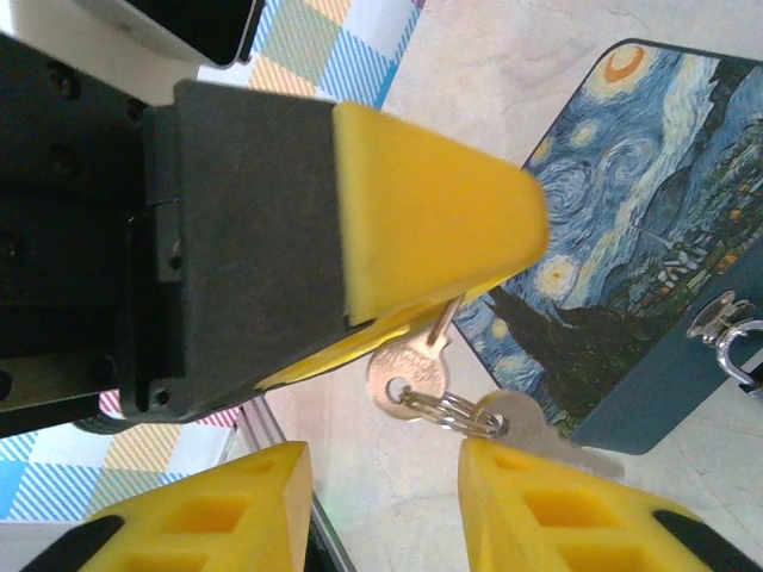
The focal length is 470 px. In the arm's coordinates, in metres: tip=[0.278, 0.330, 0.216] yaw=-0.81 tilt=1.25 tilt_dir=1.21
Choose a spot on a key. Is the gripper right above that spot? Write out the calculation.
Key: pixel (405, 379)
Going straight down, the gripper lands at: (680, 512)
Error right in the image ~ 0.007 m, ignoring height (the point only appears left of the landing spot because of the viewpoint)
Error up in the image ~ 0.016 m
Image right, in the arm's axes = (cos(yaw), sin(yaw)) = (cos(-0.81), sin(-0.81)) = (0.689, -0.724)
Image up, in the arm's axes = (-sin(yaw), cos(yaw)) = (0.724, 0.689)
Move = error right * image right + error up * image up = 0.007 * (0.689, -0.724) + 0.016 * (0.724, 0.689) = (0.016, 0.006) m
New position = tip + move = (0.278, 0.330) + (0.016, 0.006) = (0.294, 0.336) m
Length of the move = sqrt(0.016**2 + 0.006**2) = 0.017 m
Lined up (within 0.02 m)? 0.017 < 0.02, so yes
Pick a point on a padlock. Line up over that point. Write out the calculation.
Padlock: pixel (733, 334)
Going straight down, the gripper lands at: (680, 512)
Error right in the image ~ 0.030 m
Error up in the image ~ 0.064 m
Image right, in the arm's axes = (cos(yaw), sin(yaw)) = (cos(-0.81), sin(-0.81)) = (0.689, -0.724)
Image up, in the arm's axes = (-sin(yaw), cos(yaw)) = (0.724, 0.689)
Move = error right * image right + error up * image up = 0.030 * (0.689, -0.724) + 0.064 * (0.724, 0.689) = (0.067, 0.022) m
New position = tip + move = (0.278, 0.330) + (0.067, 0.022) = (0.345, 0.352) m
Length of the move = sqrt(0.067**2 + 0.022**2) = 0.071 m
Lined up before the move (within 0.02 m)? 0.071 >= 0.02, so no
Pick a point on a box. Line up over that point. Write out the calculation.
Box: pixel (621, 215)
Going straight down, the gripper lands at: (680, 512)
Error right in the image ~ 0.017 m, ignoring height (the point only appears left of the landing spot because of the viewpoint)
Error up in the image ~ 0.119 m
Image right, in the arm's axes = (cos(yaw), sin(yaw)) = (cos(-0.81), sin(-0.81)) = (0.689, -0.724)
Image up, in the arm's axes = (-sin(yaw), cos(yaw)) = (0.724, 0.689)
Move = error right * image right + error up * image up = 0.017 * (0.689, -0.724) + 0.119 * (0.724, 0.689) = (0.098, 0.070) m
New position = tip + move = (0.278, 0.330) + (0.098, 0.070) = (0.376, 0.400) m
Length of the move = sqrt(0.098**2 + 0.070**2) = 0.120 m
Lined up before the move (within 0.02 m)? 0.120 >= 0.02, so no
